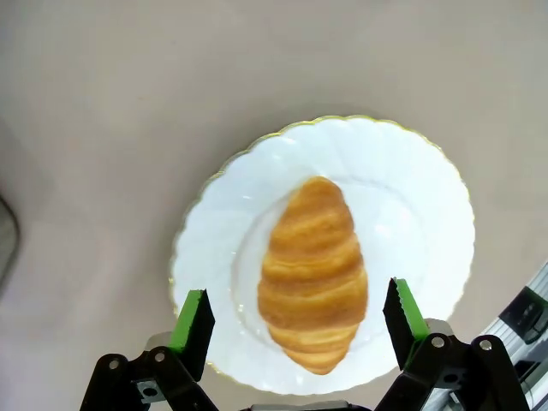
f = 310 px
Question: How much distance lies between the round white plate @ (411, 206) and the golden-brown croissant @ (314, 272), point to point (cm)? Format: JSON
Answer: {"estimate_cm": 8.5}

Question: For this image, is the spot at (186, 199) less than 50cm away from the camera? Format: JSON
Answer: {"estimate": true}

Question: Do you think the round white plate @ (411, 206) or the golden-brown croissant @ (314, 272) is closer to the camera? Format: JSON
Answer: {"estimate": "golden-brown croissant"}

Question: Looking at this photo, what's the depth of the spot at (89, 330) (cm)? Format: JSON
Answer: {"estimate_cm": 20.7}

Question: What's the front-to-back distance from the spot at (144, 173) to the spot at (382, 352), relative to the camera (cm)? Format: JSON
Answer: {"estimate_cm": 5.5}

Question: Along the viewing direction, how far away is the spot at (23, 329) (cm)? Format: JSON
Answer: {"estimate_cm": 20.1}

